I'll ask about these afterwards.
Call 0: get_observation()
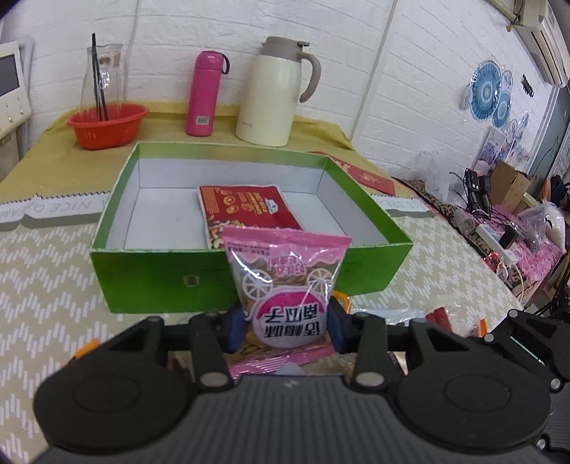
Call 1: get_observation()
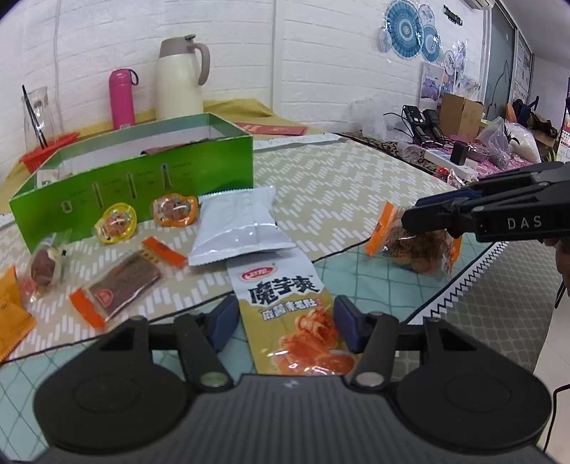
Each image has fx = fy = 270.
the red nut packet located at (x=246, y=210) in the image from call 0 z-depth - 309 mm
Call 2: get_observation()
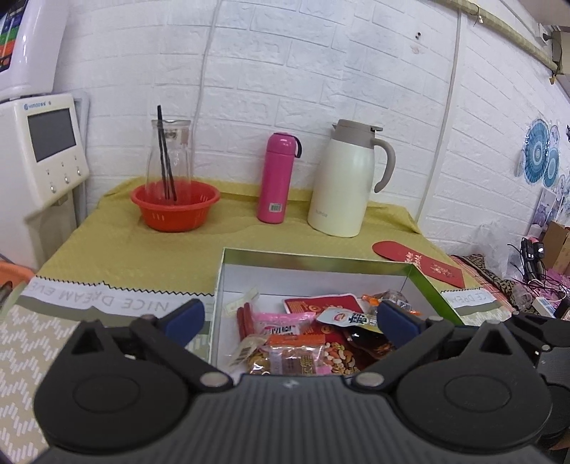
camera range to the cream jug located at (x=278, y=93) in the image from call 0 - 521 mm
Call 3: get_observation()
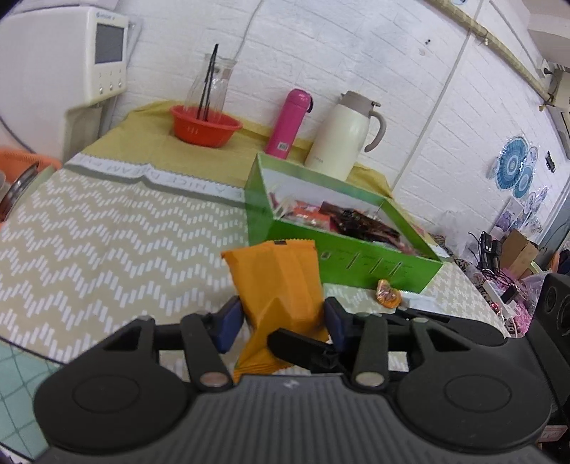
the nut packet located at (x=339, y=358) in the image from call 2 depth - 249 mm
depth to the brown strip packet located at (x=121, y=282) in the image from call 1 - 169 mm
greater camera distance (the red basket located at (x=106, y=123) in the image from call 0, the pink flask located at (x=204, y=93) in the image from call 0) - the pink flask
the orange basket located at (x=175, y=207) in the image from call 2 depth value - 427 mm
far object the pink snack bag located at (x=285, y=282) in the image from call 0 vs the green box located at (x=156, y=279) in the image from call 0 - the green box
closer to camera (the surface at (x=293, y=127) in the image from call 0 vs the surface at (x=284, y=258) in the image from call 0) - the surface at (x=284, y=258) in the image from call 0
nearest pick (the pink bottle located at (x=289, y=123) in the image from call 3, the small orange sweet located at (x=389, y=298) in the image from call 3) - the small orange sweet
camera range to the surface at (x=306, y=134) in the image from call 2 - 606 mm
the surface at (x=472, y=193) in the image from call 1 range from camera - 172 mm
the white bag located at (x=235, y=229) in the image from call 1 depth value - 200 mm
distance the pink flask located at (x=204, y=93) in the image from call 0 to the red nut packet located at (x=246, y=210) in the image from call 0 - 367 mm
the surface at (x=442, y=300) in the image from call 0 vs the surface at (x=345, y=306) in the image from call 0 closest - the surface at (x=345, y=306) in the image from call 0
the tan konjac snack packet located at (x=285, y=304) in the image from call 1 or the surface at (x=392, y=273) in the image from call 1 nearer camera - the tan konjac snack packet located at (x=285, y=304) in the image from call 1
